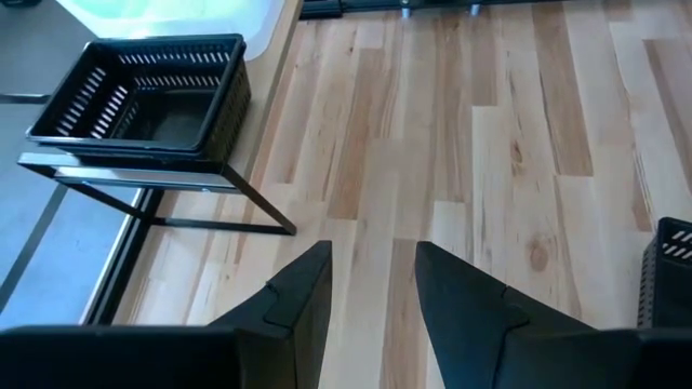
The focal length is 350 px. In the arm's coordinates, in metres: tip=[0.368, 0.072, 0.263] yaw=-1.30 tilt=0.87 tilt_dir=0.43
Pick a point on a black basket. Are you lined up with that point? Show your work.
Black basket: at (670, 271)
Where the gripper would land if it went straight down: (408, 349)
Gap right in the image ≈ 0.257 m
Gap up in the image ≈ 0.066 m
Image right, in the arm's axes = (cos(yaw), sin(yaw)) = (cos(-1.30), sin(-1.30)) = (0.267, -0.964)
Image up, in the arm's axes = (-sin(yaw), cos(yaw)) = (0.964, 0.267)
Move = gap right * image right + gap up * image up = 0.257 * (0.267, -0.964) + 0.066 * (0.964, 0.267) = (0.132, -0.230) m
New position = tip + move = (0.368, 0.072) + (0.132, -0.230) = (0.500, -0.158) m
Length of the move = sqrt(0.132^2 + (-0.230)^2) = 0.265 m
Lined up (within 0.02 m)? 0.265 >= 0.02, so no
